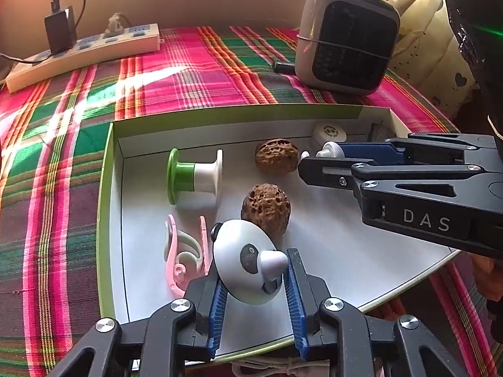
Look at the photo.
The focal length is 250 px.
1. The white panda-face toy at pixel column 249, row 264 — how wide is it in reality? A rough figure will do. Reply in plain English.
About 4 cm, judging by the image.
